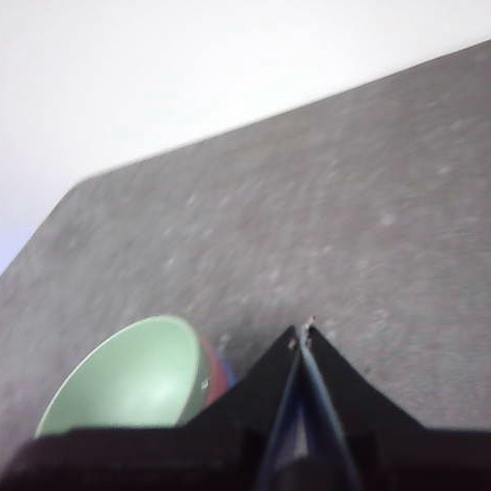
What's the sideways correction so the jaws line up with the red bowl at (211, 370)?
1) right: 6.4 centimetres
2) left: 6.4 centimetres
2
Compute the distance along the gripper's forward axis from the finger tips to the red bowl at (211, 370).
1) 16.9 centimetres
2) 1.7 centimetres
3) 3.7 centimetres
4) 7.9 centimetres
1
